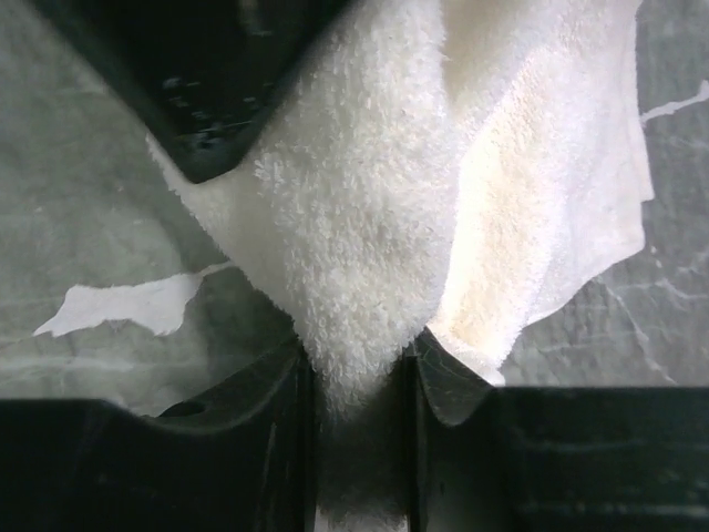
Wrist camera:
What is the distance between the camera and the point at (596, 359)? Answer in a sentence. Its depth is about 9.2 inches.
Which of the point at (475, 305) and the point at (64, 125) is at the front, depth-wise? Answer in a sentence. The point at (64, 125) is in front.
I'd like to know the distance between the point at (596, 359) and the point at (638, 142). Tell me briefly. Just about 4.2 inches.
